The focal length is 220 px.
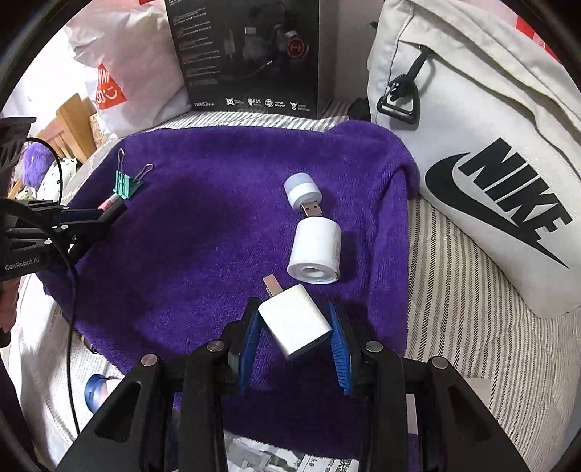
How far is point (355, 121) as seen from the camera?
17.3 cm

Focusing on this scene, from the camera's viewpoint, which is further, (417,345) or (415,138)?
(415,138)

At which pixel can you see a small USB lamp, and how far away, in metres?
(301,192), 0.149 metres

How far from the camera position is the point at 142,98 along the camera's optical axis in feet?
0.721

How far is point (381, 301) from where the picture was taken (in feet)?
0.354

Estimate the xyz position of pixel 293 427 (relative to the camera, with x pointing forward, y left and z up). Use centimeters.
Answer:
(9.3, 0.1, -9.9)

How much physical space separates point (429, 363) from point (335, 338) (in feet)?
0.138

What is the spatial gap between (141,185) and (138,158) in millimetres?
49

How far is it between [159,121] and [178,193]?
8.55 inches

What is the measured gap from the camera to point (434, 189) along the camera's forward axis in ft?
0.489

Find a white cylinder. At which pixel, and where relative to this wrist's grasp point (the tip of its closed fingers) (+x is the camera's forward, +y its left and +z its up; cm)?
(315, 251), offset (-1.1, -1.0, 3.4)

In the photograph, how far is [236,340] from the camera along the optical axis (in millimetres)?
81

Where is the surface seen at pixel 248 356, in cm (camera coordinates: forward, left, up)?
(7.9, 1.8, -4.3)

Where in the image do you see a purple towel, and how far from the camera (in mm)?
(202, 236), 159 mm

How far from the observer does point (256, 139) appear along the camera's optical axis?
18.1cm

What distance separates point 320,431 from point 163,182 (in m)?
0.247

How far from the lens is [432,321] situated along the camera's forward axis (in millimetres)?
125

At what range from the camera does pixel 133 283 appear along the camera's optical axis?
5.53 inches

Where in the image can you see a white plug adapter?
(295, 319)

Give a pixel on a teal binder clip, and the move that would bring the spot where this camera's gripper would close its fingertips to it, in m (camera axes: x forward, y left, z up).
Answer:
[126,186], offset (0.052, 0.181, 0.101)

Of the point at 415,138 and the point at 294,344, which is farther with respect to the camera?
the point at 415,138

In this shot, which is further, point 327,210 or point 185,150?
point 185,150
